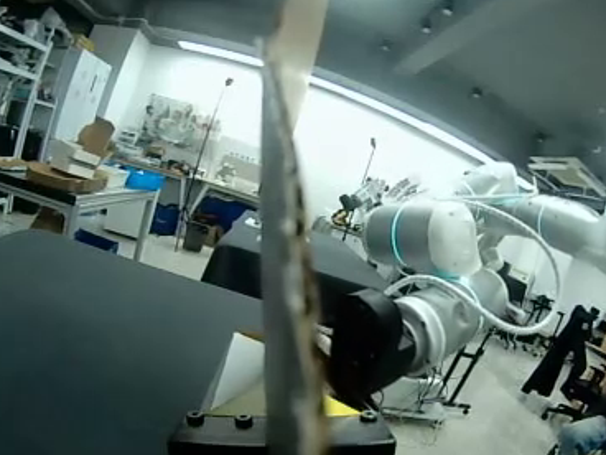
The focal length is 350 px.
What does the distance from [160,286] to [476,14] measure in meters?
2.960

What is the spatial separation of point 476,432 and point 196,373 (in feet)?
6.984

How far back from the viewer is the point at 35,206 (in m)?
2.758

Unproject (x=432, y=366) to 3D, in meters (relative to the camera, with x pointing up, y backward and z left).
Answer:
(-0.164, -0.375, -0.159)

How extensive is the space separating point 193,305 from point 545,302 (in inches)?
222.50

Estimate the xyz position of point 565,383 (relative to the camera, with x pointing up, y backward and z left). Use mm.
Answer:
(-1202, -2041, -2219)

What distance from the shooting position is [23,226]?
2366 mm

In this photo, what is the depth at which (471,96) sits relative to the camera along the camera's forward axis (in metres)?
4.473

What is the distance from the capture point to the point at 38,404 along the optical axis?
0.222 meters

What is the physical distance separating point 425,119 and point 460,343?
15.288 ft

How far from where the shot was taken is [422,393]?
1.595 m

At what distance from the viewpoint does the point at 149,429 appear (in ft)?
0.869

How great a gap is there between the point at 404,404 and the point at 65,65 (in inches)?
162.83

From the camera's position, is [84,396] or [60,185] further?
[60,185]

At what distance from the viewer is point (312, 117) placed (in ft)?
15.427

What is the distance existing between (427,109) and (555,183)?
2.374 m

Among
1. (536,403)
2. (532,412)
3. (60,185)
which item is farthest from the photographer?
(536,403)

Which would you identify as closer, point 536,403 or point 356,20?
point 536,403

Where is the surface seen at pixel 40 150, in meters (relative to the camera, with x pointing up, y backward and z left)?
(0.873, -2.761, 2.669)

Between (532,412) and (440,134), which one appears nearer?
(532,412)

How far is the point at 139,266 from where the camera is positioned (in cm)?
67.3

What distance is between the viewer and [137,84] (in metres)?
4.283

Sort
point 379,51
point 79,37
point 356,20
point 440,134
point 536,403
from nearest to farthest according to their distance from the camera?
point 536,403
point 79,37
point 356,20
point 379,51
point 440,134
